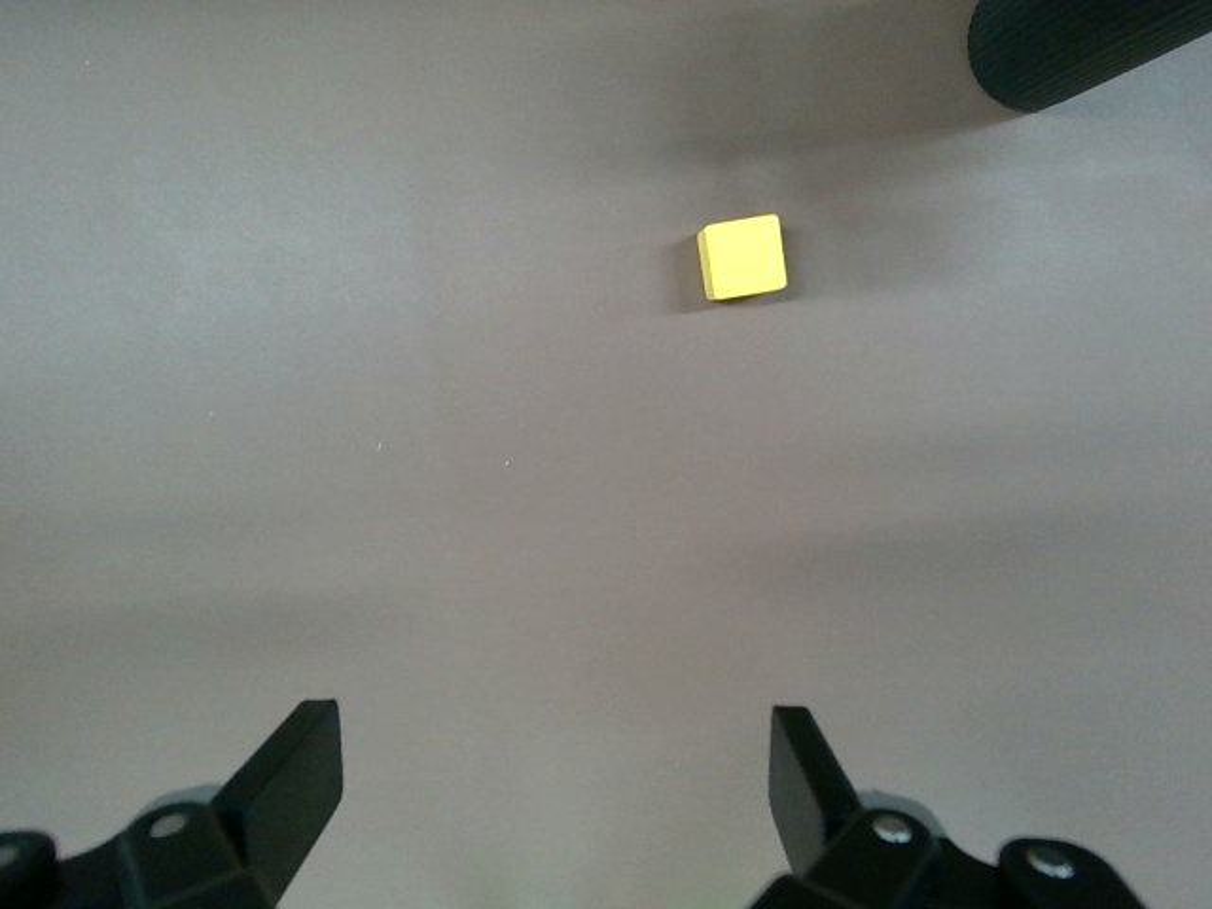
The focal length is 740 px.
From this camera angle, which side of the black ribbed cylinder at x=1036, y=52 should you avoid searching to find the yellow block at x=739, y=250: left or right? Right
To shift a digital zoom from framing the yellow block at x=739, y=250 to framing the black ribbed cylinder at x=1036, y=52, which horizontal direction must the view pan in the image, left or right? Right
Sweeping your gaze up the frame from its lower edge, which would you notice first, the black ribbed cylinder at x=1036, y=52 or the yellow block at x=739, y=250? The yellow block
